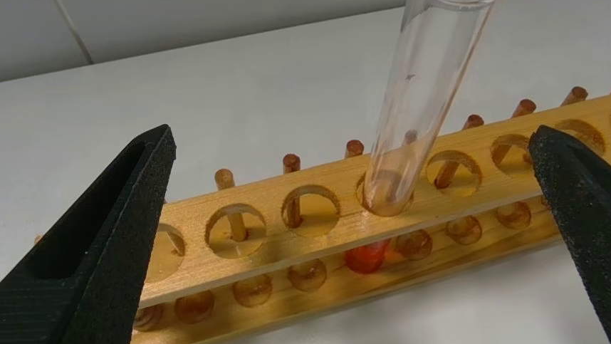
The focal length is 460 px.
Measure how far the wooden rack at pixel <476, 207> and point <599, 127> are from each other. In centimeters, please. 6.9 cm
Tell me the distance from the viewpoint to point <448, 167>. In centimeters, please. 20.1 cm
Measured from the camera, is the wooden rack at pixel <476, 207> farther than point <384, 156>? Yep
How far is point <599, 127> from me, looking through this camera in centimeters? 19.2 cm
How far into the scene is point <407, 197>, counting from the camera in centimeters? 16.4 cm
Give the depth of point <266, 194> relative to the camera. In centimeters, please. 17.7 cm
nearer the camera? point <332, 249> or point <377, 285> Point <332, 249>
